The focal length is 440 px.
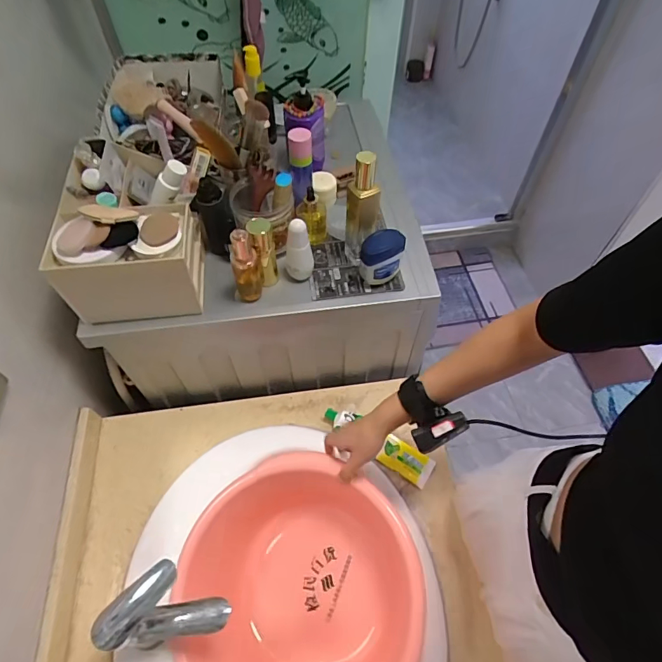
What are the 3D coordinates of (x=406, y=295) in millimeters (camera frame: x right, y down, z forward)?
(119, -56, 684)

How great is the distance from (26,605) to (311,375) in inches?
21.22

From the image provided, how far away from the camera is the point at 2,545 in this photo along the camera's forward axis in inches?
23.69

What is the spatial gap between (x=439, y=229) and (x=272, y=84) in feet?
3.040

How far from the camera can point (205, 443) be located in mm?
788

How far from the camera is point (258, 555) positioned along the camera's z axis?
72.3 cm

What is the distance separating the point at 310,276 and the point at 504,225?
1.536 metres

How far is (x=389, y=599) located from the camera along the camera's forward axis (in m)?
0.670

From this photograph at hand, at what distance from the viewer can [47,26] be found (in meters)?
0.921

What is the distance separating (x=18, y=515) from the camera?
63.1 cm

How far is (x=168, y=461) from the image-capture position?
0.766 metres

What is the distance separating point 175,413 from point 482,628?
0.606 m

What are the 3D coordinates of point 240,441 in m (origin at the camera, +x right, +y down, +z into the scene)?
(-0.159, 0.194, 0.765)

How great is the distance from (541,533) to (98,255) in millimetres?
610

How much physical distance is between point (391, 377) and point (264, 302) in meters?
0.315

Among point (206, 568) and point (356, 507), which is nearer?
point (206, 568)

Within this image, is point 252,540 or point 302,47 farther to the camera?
point 302,47

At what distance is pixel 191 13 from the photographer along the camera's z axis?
1.355 meters

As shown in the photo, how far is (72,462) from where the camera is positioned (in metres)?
0.721

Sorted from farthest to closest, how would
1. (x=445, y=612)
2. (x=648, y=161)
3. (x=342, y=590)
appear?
(x=648, y=161)
(x=342, y=590)
(x=445, y=612)

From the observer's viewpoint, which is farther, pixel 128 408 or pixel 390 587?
pixel 128 408

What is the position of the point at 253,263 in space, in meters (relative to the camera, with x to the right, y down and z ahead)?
(-0.111, -0.096, 0.623)

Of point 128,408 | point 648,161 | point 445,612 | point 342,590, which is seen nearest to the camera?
point 445,612
